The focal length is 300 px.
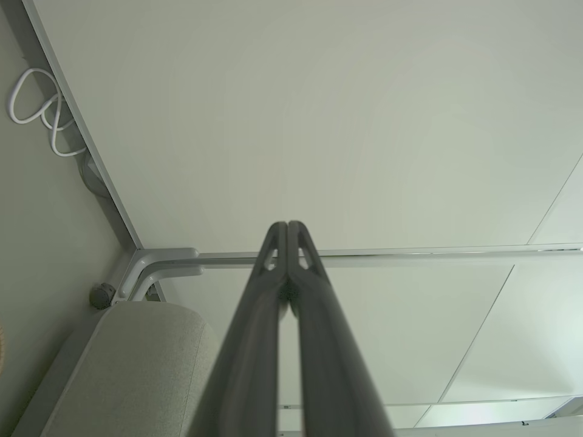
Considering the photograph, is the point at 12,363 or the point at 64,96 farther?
the point at 64,96

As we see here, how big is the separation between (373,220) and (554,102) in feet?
1.560

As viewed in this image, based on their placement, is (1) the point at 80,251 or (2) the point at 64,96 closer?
(2) the point at 64,96

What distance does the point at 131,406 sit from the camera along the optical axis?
0.521m

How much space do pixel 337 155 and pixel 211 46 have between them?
1.126 ft

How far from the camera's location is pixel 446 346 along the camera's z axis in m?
1.190

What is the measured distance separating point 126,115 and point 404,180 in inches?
25.74

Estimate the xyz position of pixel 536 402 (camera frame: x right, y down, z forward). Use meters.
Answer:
(1.306, 0.986, 1.526)

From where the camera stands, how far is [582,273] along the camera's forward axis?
3.053 feet

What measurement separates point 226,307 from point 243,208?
426 millimetres

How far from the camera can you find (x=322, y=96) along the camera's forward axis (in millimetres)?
606

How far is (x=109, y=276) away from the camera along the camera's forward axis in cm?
82.6

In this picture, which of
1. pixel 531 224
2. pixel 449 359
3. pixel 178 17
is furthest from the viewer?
pixel 449 359

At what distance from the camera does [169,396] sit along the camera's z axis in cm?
54.1

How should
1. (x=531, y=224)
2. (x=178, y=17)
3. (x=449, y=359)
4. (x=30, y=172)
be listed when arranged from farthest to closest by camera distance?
(x=449, y=359), (x=531, y=224), (x=30, y=172), (x=178, y=17)

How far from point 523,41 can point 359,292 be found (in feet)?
2.530

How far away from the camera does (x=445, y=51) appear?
554 mm

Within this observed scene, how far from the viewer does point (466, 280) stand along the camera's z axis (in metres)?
0.952

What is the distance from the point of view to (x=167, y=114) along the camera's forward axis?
62.6 centimetres

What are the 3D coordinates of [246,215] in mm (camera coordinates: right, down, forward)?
(-117, -8, 795)

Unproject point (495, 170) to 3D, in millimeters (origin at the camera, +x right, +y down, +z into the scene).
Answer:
(503, -119, 714)

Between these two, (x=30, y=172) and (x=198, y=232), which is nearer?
(x=30, y=172)

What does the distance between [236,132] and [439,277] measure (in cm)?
75.7
